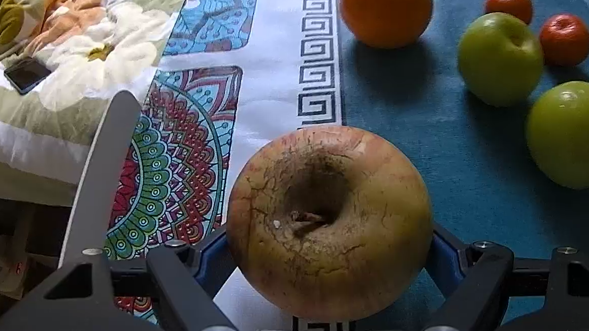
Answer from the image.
Query: Which side of the phone would you tap to send it away from the middle of the picture, left or right?
Result: Right
Query: Would the phone need a longer hook than the wrinkled brown apple to pull it in to the camera?
Result: Yes
Query: Starting at the phone and applying the offset to the wrinkled brown apple twice, on which side of the wrinkled brown apple do you land, left or right?
Result: Right
Query: Suppose a lens blur is added that grows stronger with distance from the camera. Which of the phone or the wrinkled brown apple would be less blurred?
Result: The wrinkled brown apple
Query: Taking image rows numbered from the top, is the row of the phone minus the row of the wrinkled brown apple negative or positive?
Result: Negative
